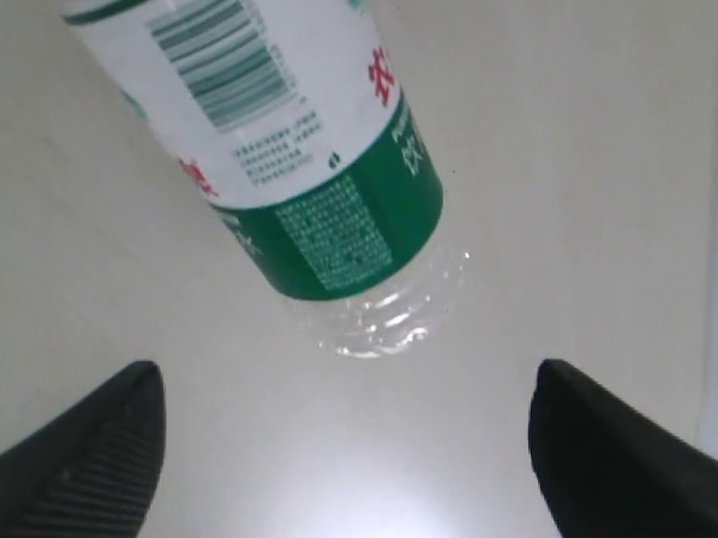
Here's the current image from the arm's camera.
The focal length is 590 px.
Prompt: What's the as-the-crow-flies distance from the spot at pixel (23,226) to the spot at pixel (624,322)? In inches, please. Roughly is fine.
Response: Around 13 inches.

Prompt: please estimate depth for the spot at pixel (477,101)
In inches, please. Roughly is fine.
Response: Close to 9 inches.

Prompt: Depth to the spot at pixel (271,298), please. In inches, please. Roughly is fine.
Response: Its depth is about 9 inches.

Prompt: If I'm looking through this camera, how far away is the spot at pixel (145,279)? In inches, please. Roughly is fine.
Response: The camera is 8 inches from the spot at pixel (145,279).

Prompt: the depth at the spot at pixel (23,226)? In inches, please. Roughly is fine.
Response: It's 7 inches away.

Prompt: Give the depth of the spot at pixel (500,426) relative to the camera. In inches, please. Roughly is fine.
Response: Somewhere near 14 inches.

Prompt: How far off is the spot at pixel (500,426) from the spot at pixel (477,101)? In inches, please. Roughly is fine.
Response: Close to 8 inches.

